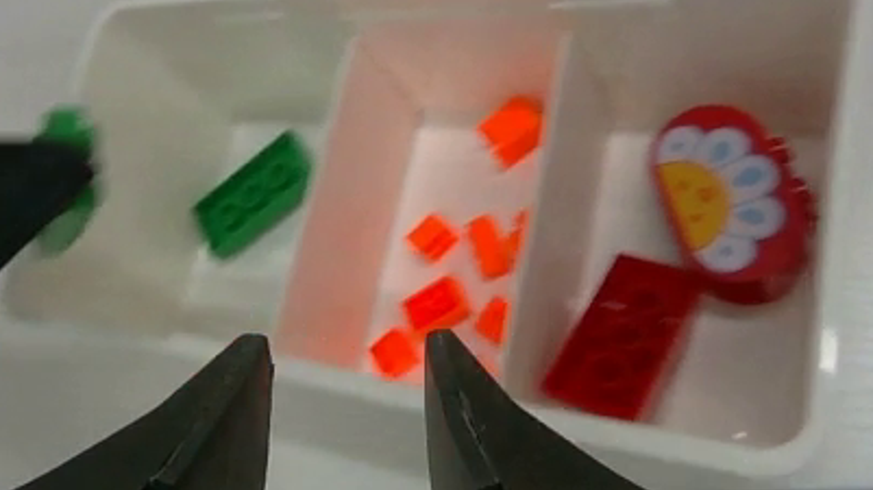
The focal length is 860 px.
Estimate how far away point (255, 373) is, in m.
0.132
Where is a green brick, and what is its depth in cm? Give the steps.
Position in the image: (268, 188)
Endpoints: (206, 238), (307, 155)
Size in pixels = sqrt((307 - 206)^2 + (238 - 155)^2) = 131 px
Real size ≈ 6.4 cm
Depth = focal length * real size / size in pixels = 860 * 6.4 / 131 = 42.0 cm
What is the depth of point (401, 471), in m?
0.339
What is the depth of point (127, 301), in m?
0.389
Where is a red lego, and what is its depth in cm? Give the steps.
Position in the image: (617, 358)
Endpoints: (585, 313), (673, 361)
Size in pixels = sqrt((673 - 585)^2 + (361 - 313)^2) = 100 px
Real size ≈ 3.4 cm
Depth = focal length * real size / size in pixels = 860 * 3.4 / 100 = 29.2 cm
